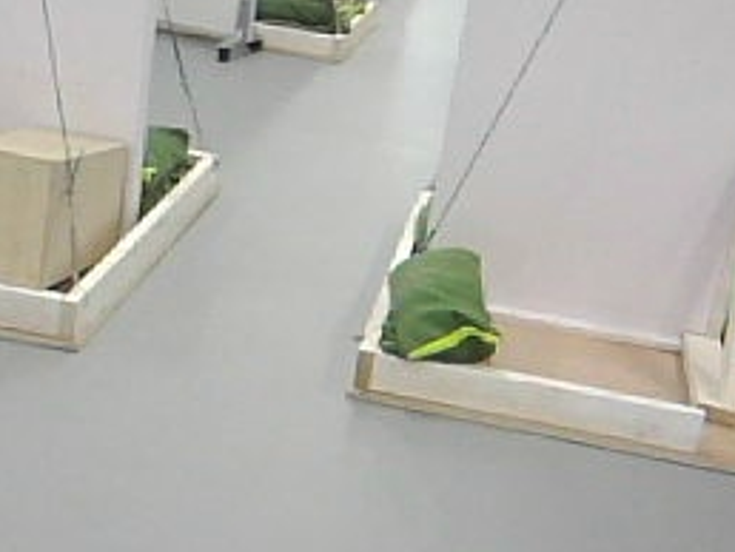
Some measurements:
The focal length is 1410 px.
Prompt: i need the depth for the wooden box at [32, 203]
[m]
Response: 2.66m

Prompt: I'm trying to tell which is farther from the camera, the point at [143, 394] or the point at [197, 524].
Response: the point at [143, 394]

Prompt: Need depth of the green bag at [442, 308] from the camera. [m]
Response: 2.59m

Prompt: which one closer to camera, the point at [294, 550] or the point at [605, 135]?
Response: the point at [294, 550]

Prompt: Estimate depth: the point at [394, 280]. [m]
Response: 2.80m

